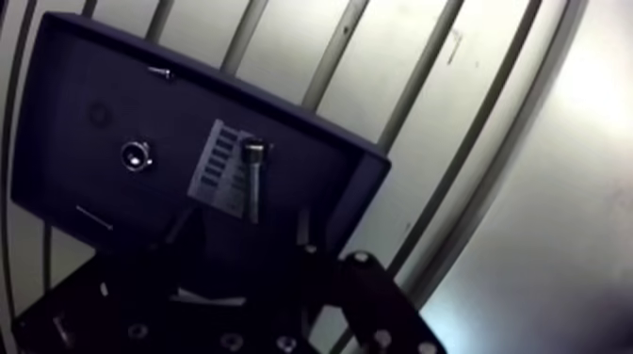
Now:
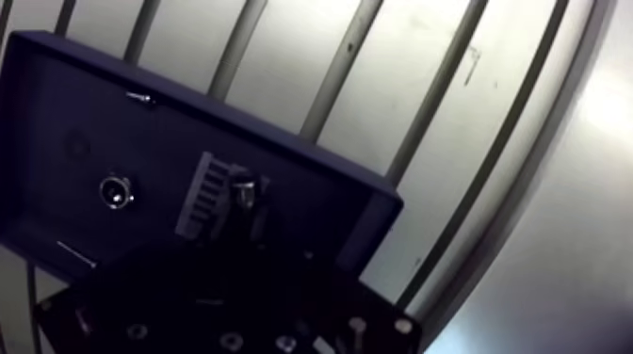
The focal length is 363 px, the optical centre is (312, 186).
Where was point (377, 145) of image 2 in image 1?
[369, 117]
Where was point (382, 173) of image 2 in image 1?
[374, 141]
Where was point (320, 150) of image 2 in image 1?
[319, 118]
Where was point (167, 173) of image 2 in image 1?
[182, 139]
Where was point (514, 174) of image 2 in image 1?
[496, 147]
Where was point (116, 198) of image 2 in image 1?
[134, 161]
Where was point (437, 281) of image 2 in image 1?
[426, 245]
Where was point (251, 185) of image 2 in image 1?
[261, 147]
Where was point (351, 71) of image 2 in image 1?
[346, 50]
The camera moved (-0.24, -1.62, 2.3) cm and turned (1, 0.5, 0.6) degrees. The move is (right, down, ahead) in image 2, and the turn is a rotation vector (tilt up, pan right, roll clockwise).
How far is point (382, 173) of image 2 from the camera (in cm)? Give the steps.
Same point in image 1: (374, 141)
Lens distortion: small
Without the rotation = (374, 141) rotated by (-1, -0.5, -0.6) degrees = (370, 147)
Parallax in y = 147 - 173 = -26 px
Pixels from centre = 147 - 186 = -39 px
Depth = (focal length * move down - pixels from centre * move ahead) / parallax = (363 * (-1.62) - (-39) * 2.3) / (-26) = (-588.06 - (-89.7)) / (-26) = -498.36 / (-26) = 19.2 cm
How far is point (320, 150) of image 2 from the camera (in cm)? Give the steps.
Same point in image 1: (319, 118)
Lens distortion: small
Without the rotation = (319, 118) rotated by (-1, -0.5, -0.6) degrees = (315, 124)
Parallax in y = 124 - 150 = -26 px
Pixels from centre = 124 - 186 = -62 px
Depth = (focal length * move down - pixels from centre * move ahead) / parallax = (363 * (-1.62) - (-62) * 2.3) / (-26) = (-588.06 - (-142.6)) / (-26) = -445.46 / (-26) = 17.1 cm
